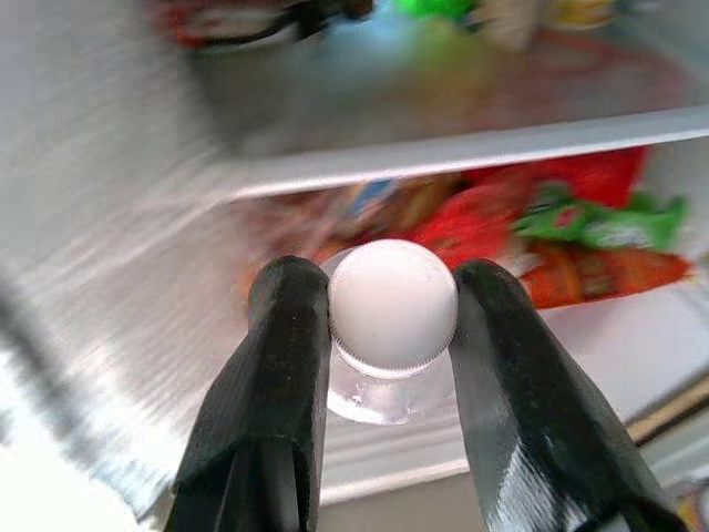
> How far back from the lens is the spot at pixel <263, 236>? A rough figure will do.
16 in
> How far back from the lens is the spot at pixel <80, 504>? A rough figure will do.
12 in
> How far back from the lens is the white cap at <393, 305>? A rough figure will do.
4 in
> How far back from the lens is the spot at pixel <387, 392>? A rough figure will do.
4 in
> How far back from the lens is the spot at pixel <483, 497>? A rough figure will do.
3 in
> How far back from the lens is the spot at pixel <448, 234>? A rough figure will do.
20 in
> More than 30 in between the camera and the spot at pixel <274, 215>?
No
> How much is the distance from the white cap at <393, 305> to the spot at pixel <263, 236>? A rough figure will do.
13 in
